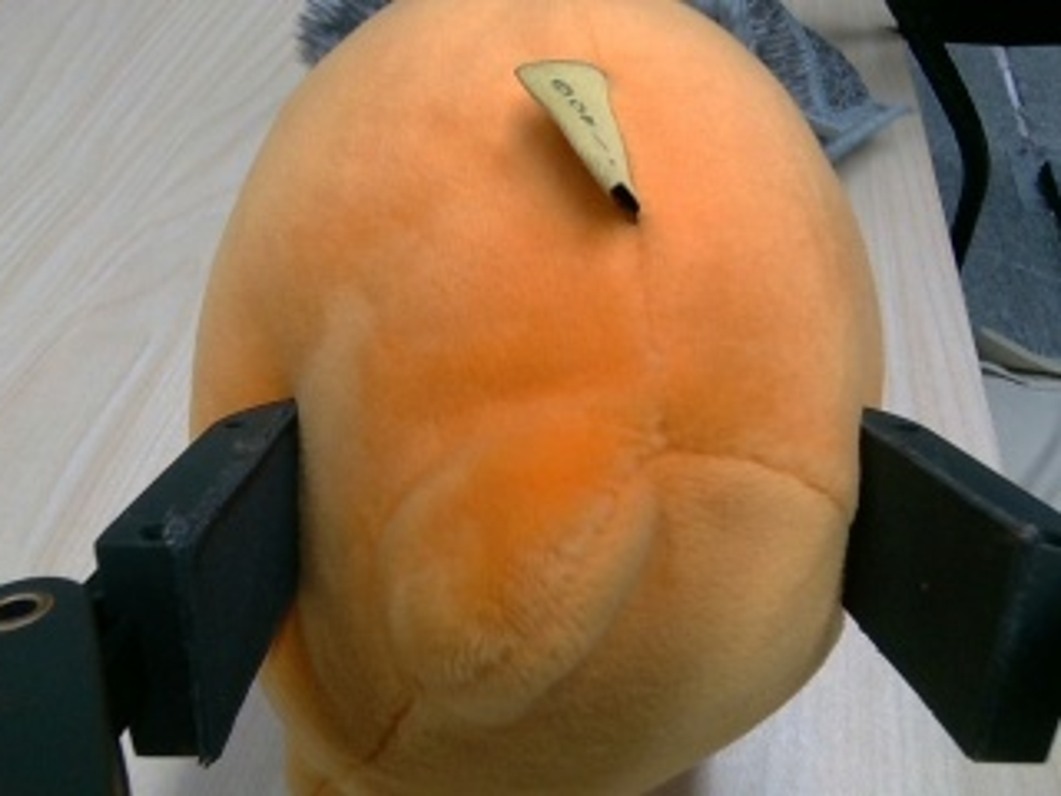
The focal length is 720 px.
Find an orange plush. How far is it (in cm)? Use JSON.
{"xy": [578, 373], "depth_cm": 7.4}
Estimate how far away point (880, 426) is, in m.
0.084
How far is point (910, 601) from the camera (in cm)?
7.8
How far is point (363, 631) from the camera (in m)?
0.081
